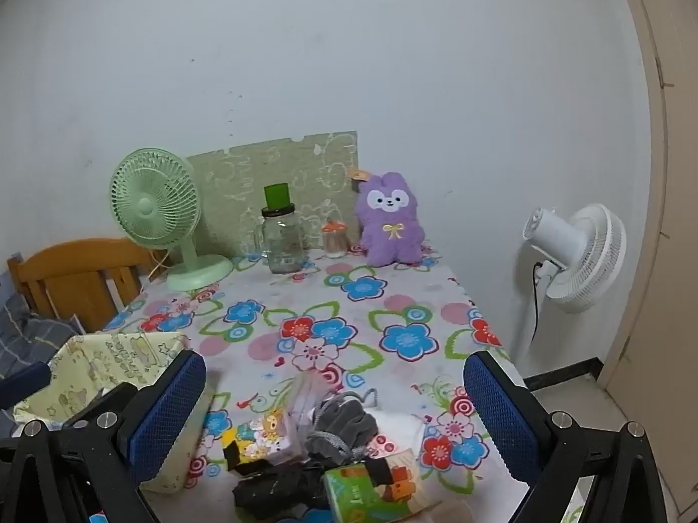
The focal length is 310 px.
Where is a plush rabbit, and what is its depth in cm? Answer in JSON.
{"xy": [386, 202], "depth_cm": 65.0}
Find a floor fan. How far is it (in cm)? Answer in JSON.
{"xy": [155, 200], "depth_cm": 51.6}
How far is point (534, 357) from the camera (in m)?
0.95
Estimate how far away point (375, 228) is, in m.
0.64
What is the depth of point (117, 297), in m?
0.86
